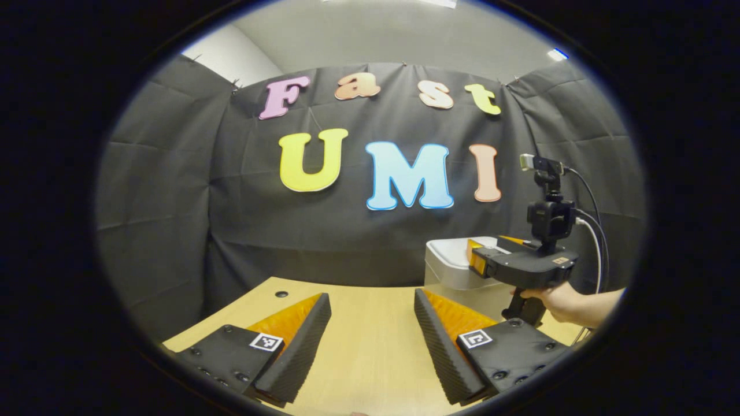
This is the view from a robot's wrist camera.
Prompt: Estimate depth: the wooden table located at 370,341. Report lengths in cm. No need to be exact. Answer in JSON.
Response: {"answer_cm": 43}

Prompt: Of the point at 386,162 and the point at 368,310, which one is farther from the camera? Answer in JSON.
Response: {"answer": "point at 386,162"}

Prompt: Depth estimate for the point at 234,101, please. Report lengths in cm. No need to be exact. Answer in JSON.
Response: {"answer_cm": 88}

